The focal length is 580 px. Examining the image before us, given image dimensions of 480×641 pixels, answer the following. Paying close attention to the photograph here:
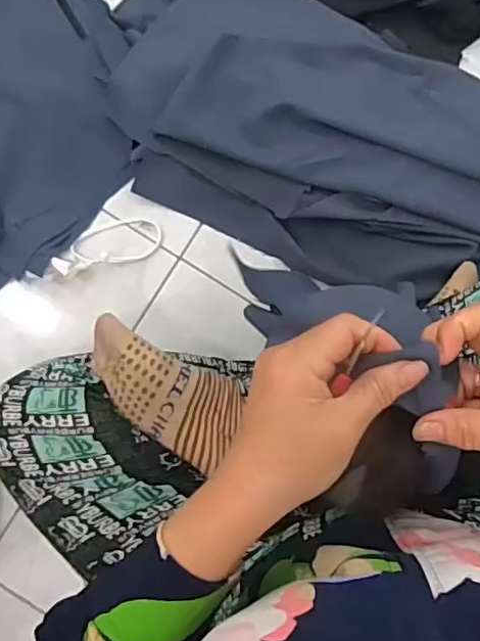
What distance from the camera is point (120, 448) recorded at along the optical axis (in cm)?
49.2

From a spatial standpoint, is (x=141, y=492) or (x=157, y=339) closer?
(x=141, y=492)

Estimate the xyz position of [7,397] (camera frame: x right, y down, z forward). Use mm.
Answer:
(-201, 67, 515)

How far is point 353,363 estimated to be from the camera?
295 mm

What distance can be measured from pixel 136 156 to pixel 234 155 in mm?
106

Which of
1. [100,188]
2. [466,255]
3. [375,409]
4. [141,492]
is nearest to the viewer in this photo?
[375,409]

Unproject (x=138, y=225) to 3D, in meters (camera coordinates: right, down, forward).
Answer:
(-0.110, -0.103, 0.644)

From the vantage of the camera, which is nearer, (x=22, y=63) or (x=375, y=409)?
(x=375, y=409)

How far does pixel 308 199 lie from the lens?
60.4 cm

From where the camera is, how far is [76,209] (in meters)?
0.674

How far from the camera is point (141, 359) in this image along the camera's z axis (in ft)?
1.576

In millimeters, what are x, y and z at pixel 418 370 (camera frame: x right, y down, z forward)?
(92, 26, 290)

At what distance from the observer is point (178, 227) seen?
0.639 meters

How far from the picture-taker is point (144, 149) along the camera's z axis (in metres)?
0.623

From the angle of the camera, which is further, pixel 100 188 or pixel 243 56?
pixel 100 188

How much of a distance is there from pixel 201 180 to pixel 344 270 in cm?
18.0

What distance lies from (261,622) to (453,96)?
528mm

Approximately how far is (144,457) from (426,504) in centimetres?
24.0

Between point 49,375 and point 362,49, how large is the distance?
0.439 m

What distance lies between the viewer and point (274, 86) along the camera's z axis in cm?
59.2

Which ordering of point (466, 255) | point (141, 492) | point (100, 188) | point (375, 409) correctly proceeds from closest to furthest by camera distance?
1. point (375, 409)
2. point (141, 492)
3. point (466, 255)
4. point (100, 188)

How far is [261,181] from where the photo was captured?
23.94 inches

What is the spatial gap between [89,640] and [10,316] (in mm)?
429
